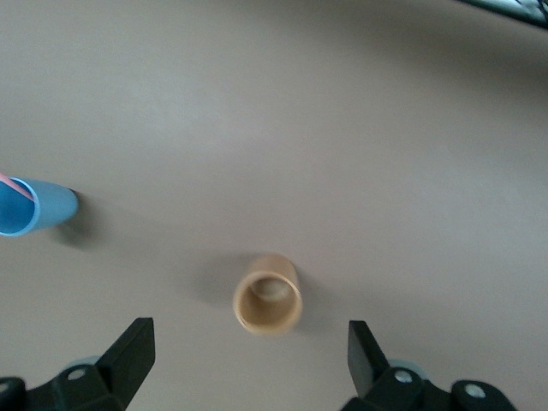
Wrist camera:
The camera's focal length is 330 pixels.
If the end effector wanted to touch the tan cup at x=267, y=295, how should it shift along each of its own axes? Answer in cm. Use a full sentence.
In the gripper's own frame, the offset from the fingertips to the tan cup at x=267, y=295 is 0.1 cm to the right, 11.9 cm down and 34.2 cm forward.
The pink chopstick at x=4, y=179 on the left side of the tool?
yep
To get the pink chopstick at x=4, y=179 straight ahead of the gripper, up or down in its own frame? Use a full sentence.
In the gripper's own frame, the vertical direction toward the pink chopstick at x=4, y=179 is up.
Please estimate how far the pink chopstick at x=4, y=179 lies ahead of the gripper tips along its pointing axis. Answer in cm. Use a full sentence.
The forward offset of the pink chopstick at x=4, y=179 from the gripper's fingertips along the gripper's pointing direction is 27.3 cm.
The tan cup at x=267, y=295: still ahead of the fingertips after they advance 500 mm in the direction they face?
nope
